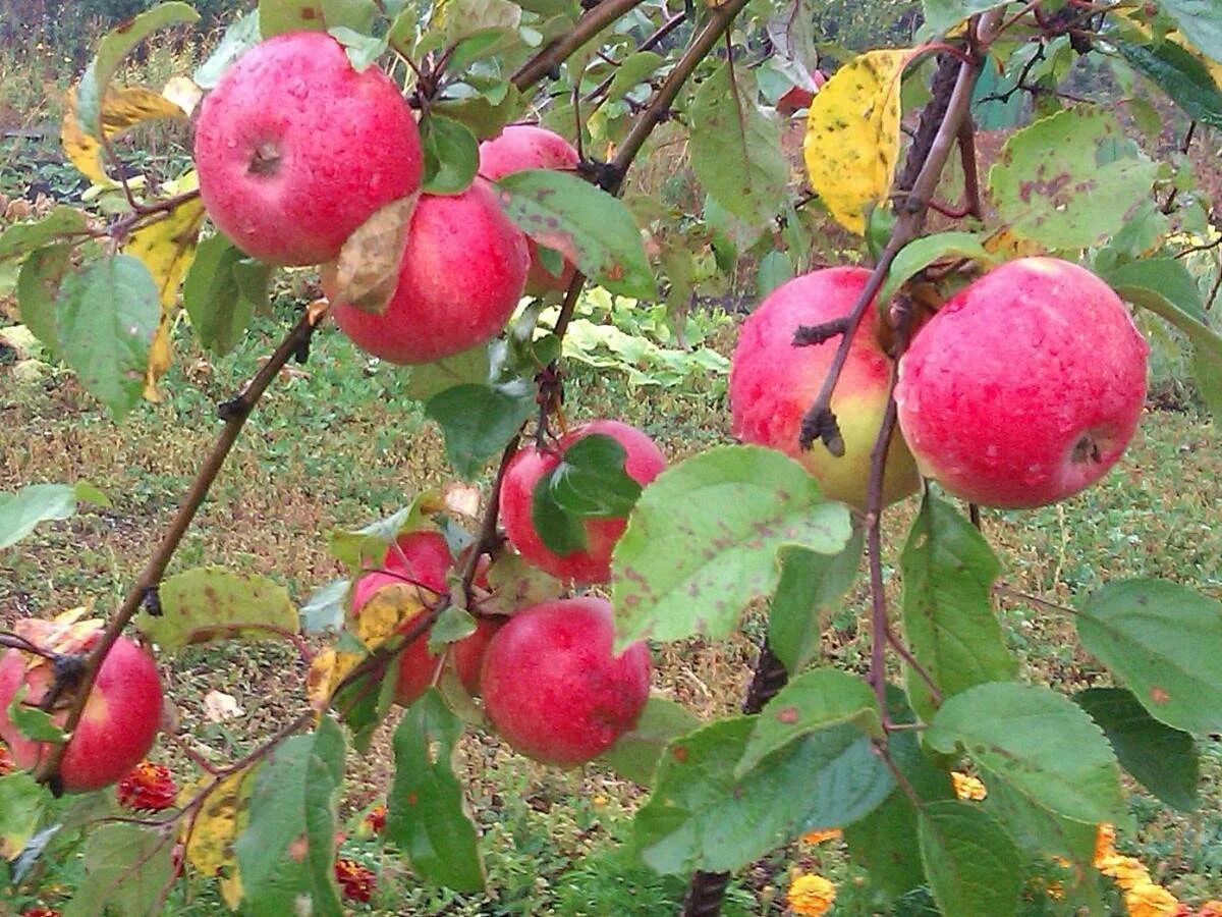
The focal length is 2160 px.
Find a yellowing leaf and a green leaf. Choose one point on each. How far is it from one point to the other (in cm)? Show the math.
Yellowing leaf: at (167, 274), depth: about 78.9 cm
Green leaf: at (753, 800), depth: about 58.9 cm
Gap in the image plane: about 25.7 cm
Depth gap = 78.9 - 58.9 = 20.0 cm
Total distance = sqrt(gap in the image plane^2 + depth gap^2) = sqrt(25.7^2 + 20.0^2) = 32.6 cm
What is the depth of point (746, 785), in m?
0.590
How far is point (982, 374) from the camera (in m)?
0.578
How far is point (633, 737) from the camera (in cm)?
88.6
